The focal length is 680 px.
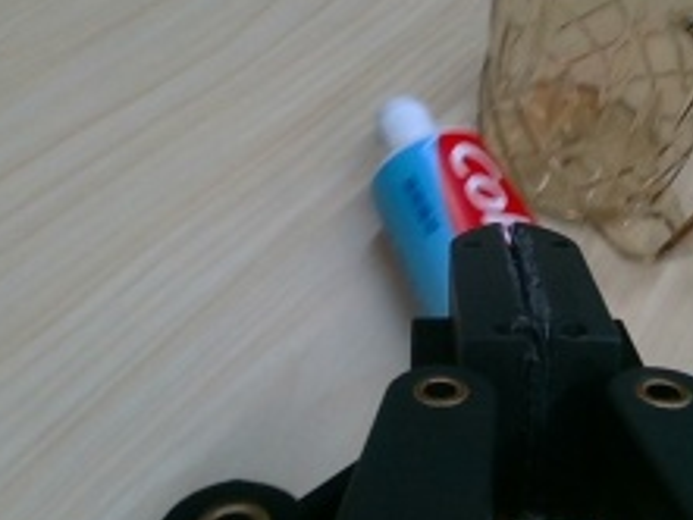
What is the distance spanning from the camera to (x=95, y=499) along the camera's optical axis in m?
0.17

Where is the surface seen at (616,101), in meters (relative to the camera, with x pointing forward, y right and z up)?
(0.170, 0.071, 0.042)

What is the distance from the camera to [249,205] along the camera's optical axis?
0.724 feet

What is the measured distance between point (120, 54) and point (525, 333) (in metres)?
0.22

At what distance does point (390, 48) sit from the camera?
26.1 cm

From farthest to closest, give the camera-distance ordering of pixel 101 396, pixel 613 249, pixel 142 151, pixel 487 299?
pixel 142 151 > pixel 613 249 > pixel 101 396 > pixel 487 299

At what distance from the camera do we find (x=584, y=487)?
7.8cm

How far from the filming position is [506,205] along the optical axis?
0.577ft

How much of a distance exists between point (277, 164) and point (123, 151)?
50 millimetres

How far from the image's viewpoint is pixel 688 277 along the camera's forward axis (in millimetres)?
203

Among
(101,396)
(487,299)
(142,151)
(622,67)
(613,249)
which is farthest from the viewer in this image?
(142,151)

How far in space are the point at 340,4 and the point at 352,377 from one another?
16.1 cm

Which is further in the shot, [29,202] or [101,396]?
[29,202]

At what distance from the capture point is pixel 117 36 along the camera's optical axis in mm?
264

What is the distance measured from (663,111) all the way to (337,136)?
0.11 metres

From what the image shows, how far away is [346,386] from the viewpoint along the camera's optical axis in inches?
7.37

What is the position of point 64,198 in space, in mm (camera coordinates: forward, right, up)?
(223, -85, 19)

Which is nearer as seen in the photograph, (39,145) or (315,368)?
(315,368)

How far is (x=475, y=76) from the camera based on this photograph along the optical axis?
252mm

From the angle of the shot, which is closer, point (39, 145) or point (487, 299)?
point (487, 299)

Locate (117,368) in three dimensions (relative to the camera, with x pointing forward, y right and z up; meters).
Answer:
(0.192, -0.060, -0.029)

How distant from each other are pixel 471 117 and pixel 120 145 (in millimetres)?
119

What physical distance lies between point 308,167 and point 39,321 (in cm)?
9.0
